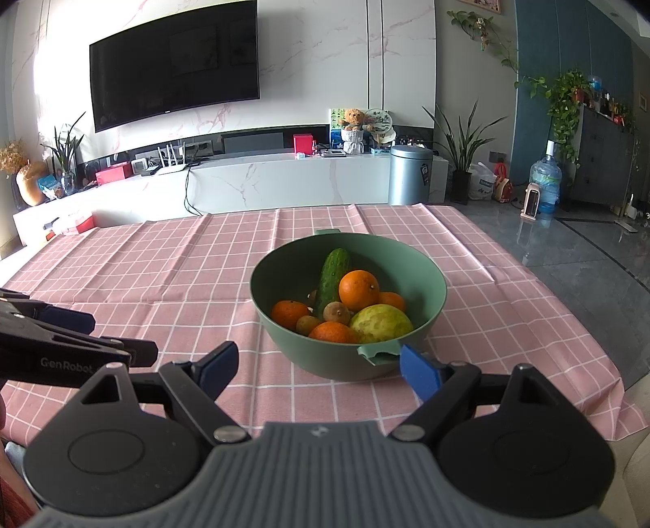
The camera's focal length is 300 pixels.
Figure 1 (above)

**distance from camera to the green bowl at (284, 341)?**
24.9 cm.

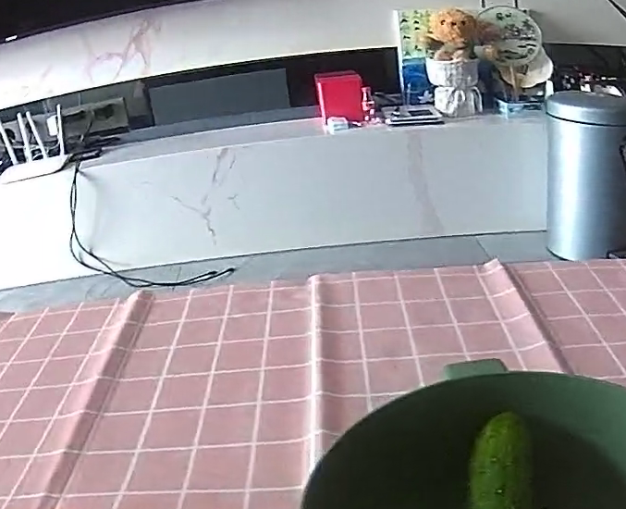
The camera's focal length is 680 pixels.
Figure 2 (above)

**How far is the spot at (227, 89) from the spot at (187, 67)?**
13.6 cm.

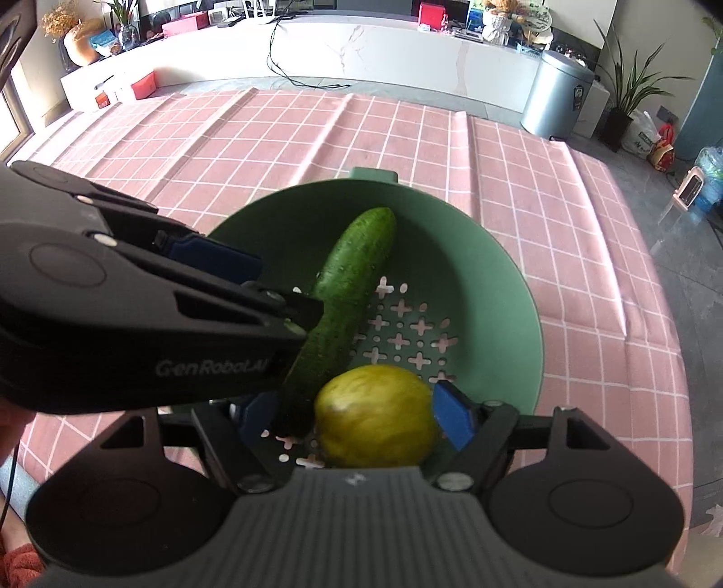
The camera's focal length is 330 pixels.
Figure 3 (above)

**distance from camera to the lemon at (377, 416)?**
13.2 cm.

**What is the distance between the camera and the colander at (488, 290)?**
19.7 cm.

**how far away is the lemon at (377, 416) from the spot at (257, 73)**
184.4 cm.

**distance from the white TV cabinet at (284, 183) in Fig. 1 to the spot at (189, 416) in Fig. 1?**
181.6 cm.

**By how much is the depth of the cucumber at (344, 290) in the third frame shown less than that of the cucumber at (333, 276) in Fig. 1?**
14.5 cm.

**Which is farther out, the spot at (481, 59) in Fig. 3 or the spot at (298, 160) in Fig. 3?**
The spot at (481, 59) in Fig. 3.

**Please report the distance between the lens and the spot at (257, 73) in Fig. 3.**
139.5 cm.

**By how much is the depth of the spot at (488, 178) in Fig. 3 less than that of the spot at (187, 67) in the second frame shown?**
158.1 cm.

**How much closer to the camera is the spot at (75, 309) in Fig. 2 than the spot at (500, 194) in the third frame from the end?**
131.6 cm.

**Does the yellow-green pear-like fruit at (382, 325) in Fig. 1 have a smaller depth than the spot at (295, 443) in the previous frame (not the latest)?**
Yes.

